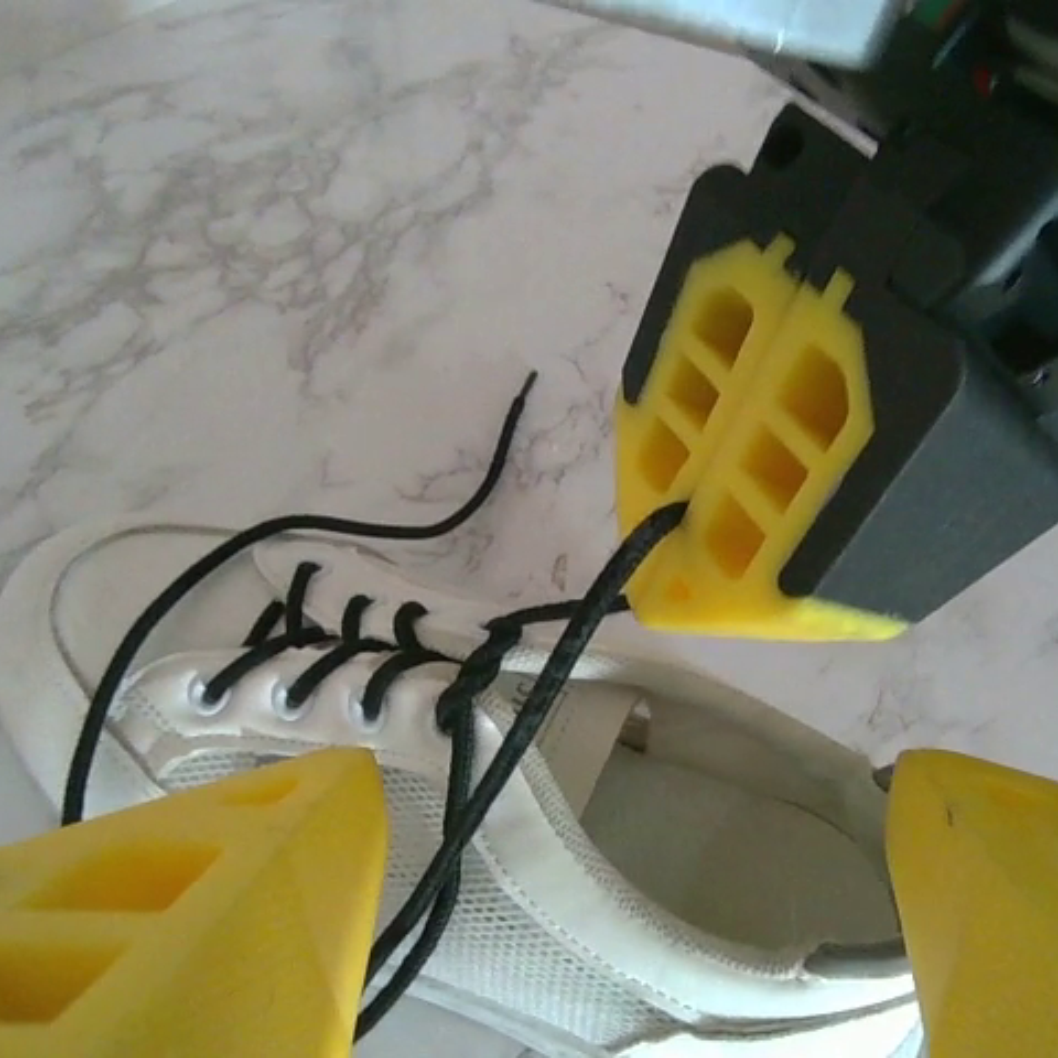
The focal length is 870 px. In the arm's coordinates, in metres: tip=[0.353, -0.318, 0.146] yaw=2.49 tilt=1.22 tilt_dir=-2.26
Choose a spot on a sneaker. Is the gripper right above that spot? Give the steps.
Sneaker: at (662, 887)
Going straight down, the gripper lands at: (596, 962)
Gap right in the picture ~ 0.012 m
Gap up in the picture ~ 0.013 m
Picture right, in the arm's axes = (cos(yaw), sin(yaw)) = (cos(2.49), sin(2.49)) = (-0.795, 0.606)
Picture up, in the arm's axes = (-sin(yaw), cos(yaw)) = (-0.606, -0.795)
Move = gap right * picture right + gap up * picture up = 0.012 * (-0.795, 0.606) + 0.013 * (-0.606, -0.795) = (-0.017, -0.003) m
Target = tip + move = (0.353, -0.318) + (-0.017, -0.003) = (0.336, -0.321) m
Distance to move = sqrt((-0.017)**2 + (-0.003)**2) = 0.017 m
Lined up (within 0.02 m)? 0.017 < 0.02, so yes
